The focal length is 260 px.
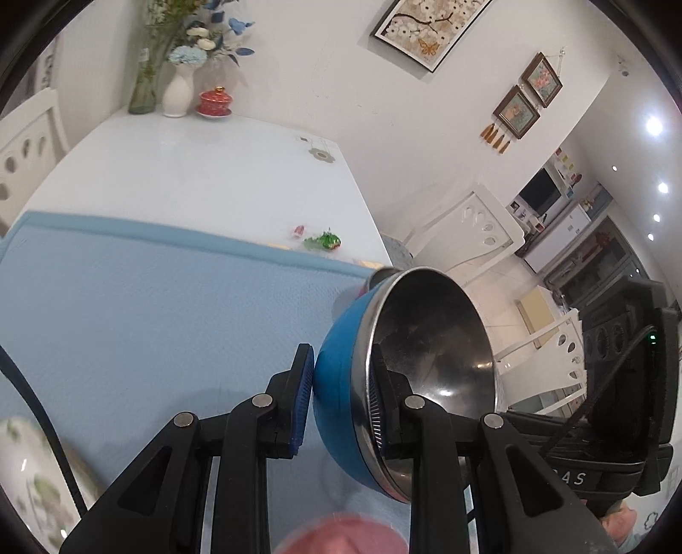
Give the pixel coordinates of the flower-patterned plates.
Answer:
(29, 489)

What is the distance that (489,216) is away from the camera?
92.5 cm

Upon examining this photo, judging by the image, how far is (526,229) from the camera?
3586mm

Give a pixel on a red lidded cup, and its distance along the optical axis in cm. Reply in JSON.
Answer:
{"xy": [216, 100], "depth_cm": 53.3}

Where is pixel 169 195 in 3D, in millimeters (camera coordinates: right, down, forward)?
(-285, -149, 356)

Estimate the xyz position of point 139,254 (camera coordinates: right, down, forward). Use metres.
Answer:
(-0.258, -0.038, 0.265)

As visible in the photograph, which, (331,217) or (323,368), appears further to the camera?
(331,217)

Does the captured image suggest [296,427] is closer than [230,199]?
Yes

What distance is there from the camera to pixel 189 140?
478 millimetres

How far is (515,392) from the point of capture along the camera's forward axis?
2.920 ft

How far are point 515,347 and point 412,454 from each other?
1.196 meters

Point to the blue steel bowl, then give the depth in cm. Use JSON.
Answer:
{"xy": [341, 383], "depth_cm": 9.5}

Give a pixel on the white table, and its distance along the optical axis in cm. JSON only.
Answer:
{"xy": [192, 179], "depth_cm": 40.6}

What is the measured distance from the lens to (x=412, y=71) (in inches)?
25.18

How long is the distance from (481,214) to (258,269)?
97.0 centimetres

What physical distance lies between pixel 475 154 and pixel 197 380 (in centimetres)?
126.3

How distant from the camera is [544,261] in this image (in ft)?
12.769

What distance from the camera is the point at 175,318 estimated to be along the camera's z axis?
0.824 ft

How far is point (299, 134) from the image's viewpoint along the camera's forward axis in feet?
2.458

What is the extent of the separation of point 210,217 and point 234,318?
18.6 centimetres

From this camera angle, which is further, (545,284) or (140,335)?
(545,284)

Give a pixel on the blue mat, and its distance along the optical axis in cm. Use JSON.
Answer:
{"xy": [148, 307], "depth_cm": 24.0}
